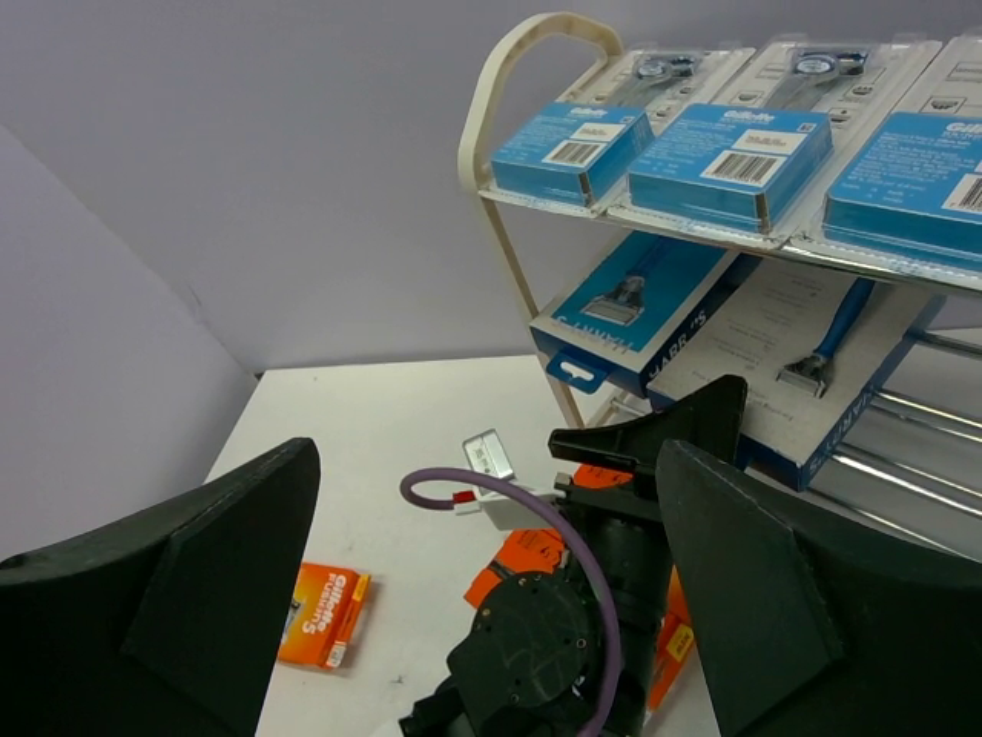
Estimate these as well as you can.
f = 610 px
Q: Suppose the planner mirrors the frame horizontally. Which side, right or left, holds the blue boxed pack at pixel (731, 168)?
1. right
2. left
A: 2
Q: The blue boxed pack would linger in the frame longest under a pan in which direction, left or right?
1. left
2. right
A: 2
